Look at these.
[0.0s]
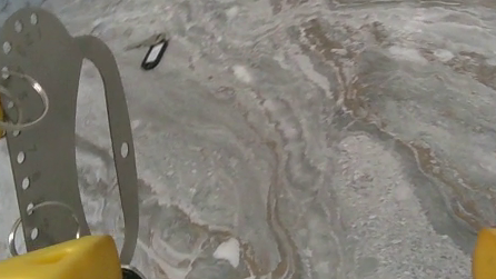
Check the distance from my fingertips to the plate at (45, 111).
116 mm from the fingertips.
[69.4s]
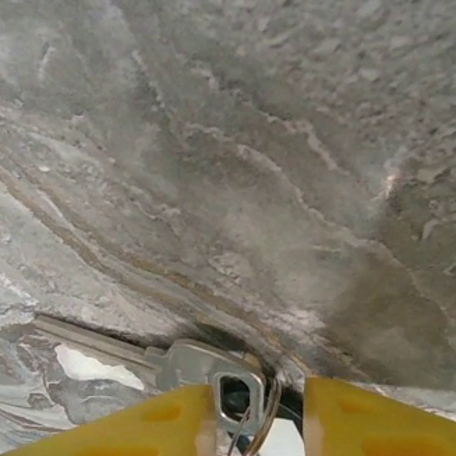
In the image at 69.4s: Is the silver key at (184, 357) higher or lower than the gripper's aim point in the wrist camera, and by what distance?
Estimate: 1 mm up.
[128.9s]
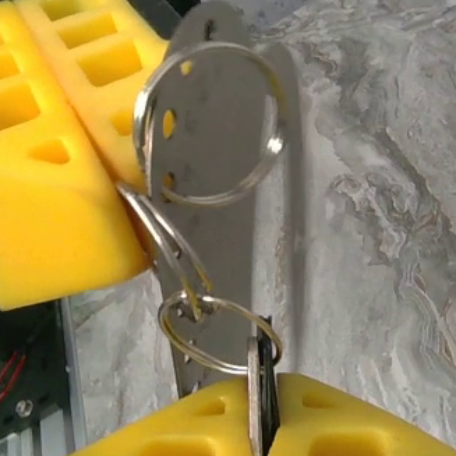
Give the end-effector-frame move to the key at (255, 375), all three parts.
Move 1 mm to the left, 15 mm up and 9 mm back.
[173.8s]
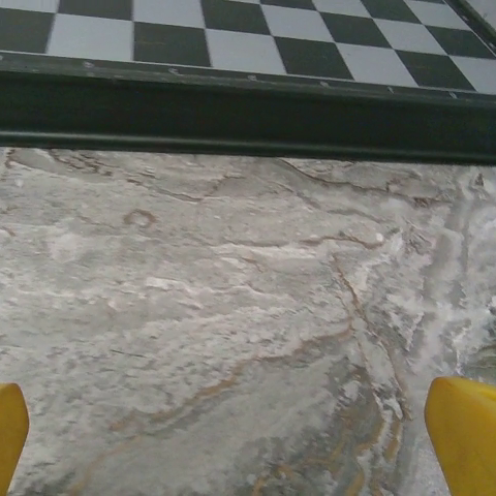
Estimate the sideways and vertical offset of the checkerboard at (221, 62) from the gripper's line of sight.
1 mm to the left and 70 mm up should do it.
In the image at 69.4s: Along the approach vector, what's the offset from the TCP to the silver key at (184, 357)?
11 mm along the approach axis.
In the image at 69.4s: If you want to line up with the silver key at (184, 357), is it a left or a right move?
That's left.
